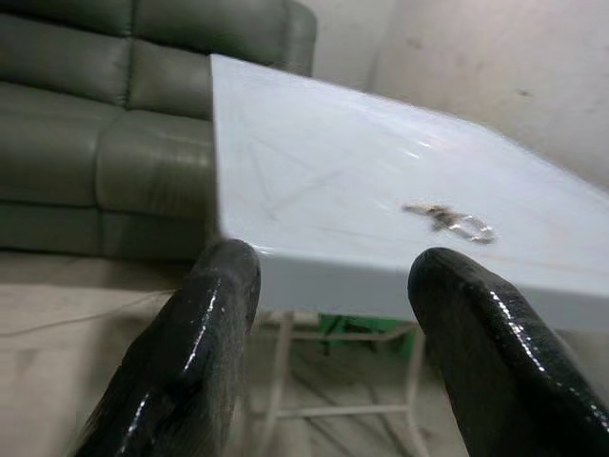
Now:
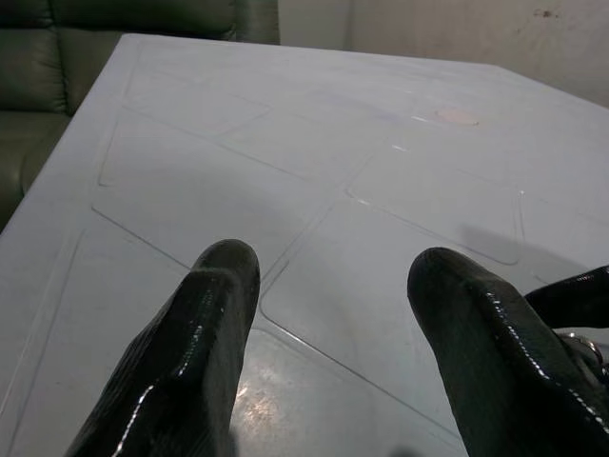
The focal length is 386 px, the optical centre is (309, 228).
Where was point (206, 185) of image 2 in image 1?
[309, 145]
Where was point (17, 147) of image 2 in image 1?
[93, 126]
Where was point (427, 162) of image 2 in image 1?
[427, 162]
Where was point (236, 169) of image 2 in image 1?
[321, 142]
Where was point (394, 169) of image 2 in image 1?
[407, 161]
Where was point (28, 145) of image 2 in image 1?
[102, 126]
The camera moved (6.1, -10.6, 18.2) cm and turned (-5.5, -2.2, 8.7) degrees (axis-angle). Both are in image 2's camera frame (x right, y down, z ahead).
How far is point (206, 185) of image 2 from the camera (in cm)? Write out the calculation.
In image 1: (309, 145)
Lens distortion: small
With the camera's turn undone = (309, 145) rotated by (5.5, 2.2, -8.7) degrees = (308, 105)
Disparity in x = 308 - 206 = 102 px
Pixels from centre = 308 - 309 = -1 px
Depth = (focal length * move right - pixels from centre * move ahead) / disparity = (386 * 6.1 - (-1) * 18.2) / 102 = (2354.6 - (-18.2)) / 102 = 2372.8 / 102 = 23.3 cm
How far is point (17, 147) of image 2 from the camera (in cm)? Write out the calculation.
In image 1: (93, 126)
Lens distortion: small
With the camera's turn undone = (93, 126) rotated by (5.5, 2.2, -8.7) degrees = (91, 121)
Disparity in x = 91 - 17 = 74 px
Pixels from centre = 91 - 309 = -218 px
Depth = (focal length * move right - pixels from centre * move ahead) / disparity = (386 * 6.1 - (-218) * 18.2) / 74 = (2354.6 - (-3967.6)) / 74 = 6322.2 / 74 = 85.4 cm
